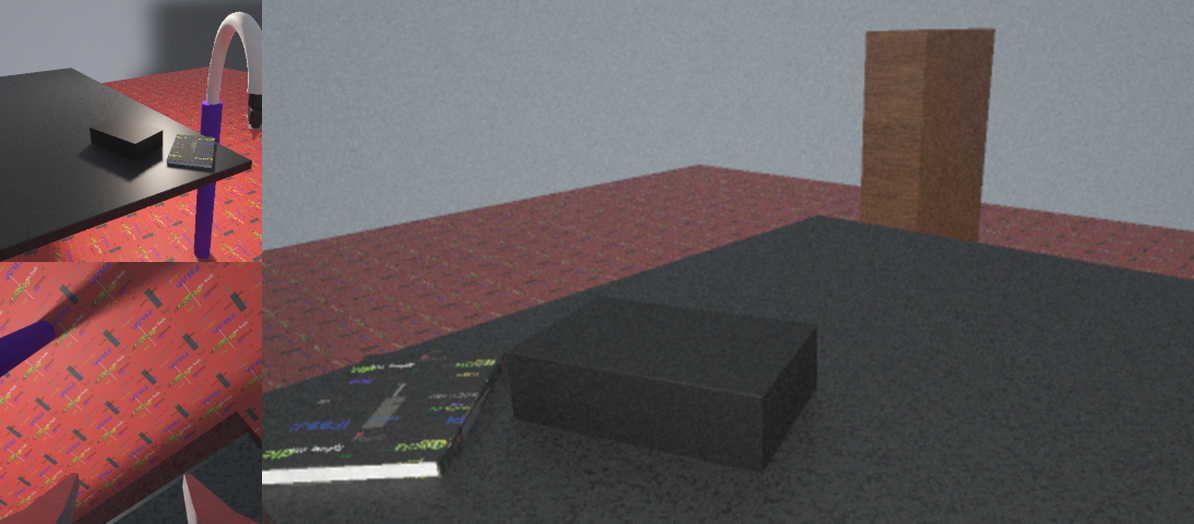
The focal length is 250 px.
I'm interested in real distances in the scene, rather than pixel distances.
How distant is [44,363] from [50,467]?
22.05 inches

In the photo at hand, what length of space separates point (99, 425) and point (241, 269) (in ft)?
2.784

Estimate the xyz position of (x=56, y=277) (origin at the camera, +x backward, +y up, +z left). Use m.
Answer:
(-0.932, 0.420, 0.267)

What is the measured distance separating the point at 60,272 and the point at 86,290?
10.6 centimetres

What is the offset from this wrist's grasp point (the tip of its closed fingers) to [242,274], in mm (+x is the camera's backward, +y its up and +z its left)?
(-766, 460, -393)

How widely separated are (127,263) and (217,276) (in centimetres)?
32.3

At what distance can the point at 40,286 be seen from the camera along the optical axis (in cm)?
95.1

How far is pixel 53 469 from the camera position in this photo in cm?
132.5

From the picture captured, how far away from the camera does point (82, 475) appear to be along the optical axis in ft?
4.361

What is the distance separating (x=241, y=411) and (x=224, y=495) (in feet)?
3.370

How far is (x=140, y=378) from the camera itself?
1079mm

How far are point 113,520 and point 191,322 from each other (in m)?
0.887

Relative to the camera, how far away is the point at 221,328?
38.24 inches

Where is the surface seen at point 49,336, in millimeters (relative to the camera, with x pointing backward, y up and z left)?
(-967, 210, 303)

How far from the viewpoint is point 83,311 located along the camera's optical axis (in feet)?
3.208

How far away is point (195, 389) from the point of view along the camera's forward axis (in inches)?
42.77

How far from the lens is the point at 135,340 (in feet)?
3.323

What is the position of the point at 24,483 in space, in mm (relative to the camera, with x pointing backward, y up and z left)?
(-1379, -484, 565)

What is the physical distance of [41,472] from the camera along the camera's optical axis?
4.387 ft

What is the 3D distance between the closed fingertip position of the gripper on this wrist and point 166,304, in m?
0.914
